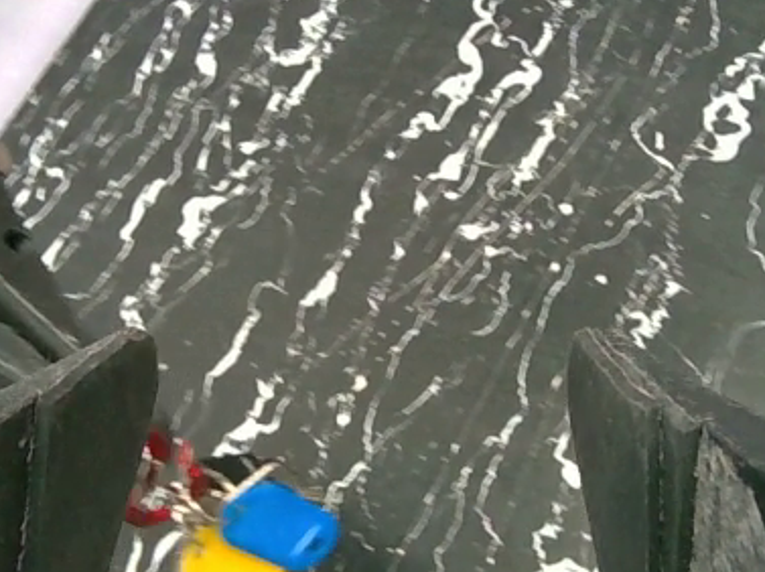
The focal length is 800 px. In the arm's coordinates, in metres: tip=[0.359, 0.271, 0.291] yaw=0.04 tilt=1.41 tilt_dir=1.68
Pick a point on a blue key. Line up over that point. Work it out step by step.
Blue key: at (272, 524)
Where the gripper would land: (607, 552)
Error right in the picture ≈ -0.065 m
Error up in the picture ≈ -0.013 m, after correcting for the viewing angle (in raw pixels, the point is above the landing spot)
Picture right, in the arm's axes = (cos(yaw), sin(yaw)) = (cos(0.04), sin(0.04)) = (0.999, 0.040)
Picture up, in the arm's axes = (-sin(yaw), cos(yaw)) = (-0.040, 0.999)
Move = error right × picture right + error up × picture up = -0.065 × (0.999, 0.040) + (-0.013) × (-0.040, 0.999) = (-0.064, -0.016) m
Goal = tip + move = (0.359, 0.271) + (-0.064, -0.016) = (0.295, 0.255) m
Length of the move = √((-0.064)² + (-0.016)²) = 0.066 m
Lined up to begin with (within 0.02 m)? 0.066 ≥ 0.02, so no
